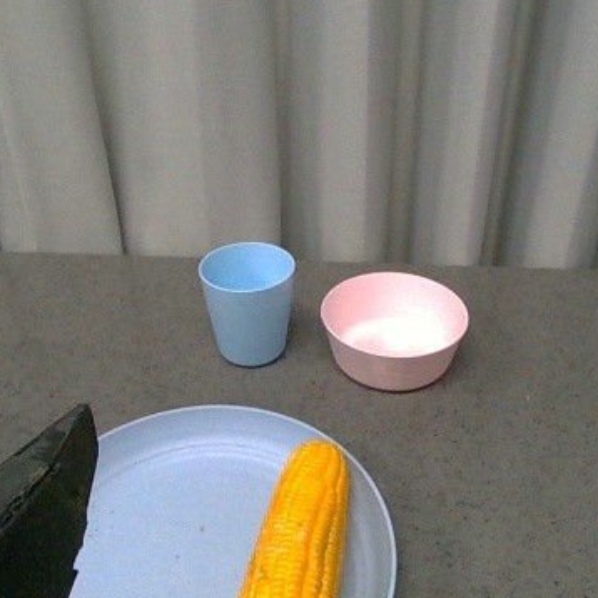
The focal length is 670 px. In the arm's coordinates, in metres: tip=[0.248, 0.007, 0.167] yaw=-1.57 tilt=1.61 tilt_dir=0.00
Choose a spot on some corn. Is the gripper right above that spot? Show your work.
Corn: at (293, 547)
Going straight down, the gripper lands: below the picture
Offset right in the picture ~ -0.018 m
Offset up in the picture ~ 0.160 m
Picture right, in the arm's axes = (cos(yaw), sin(yaw)) = (cos(-1.57), sin(-1.57)) = (0.001, -1.000)
Picture up, in the arm's axes = (-sin(yaw), cos(yaw)) = (1.000, 0.001)
Move = offset right * picture right + offset up * picture up = -0.018 * (0.001, -1.000) + 0.160 * (1.000, 0.001) = (0.160, 0.018) m
Goal = tip + move = (0.248, 0.007) + (0.160, 0.018) = (0.408, 0.025) m
Length of the move = sqrt(0.160**2 + 0.018**2) = 0.161 m
Lined up (within 0.02 m)? 0.161 >= 0.02, so no
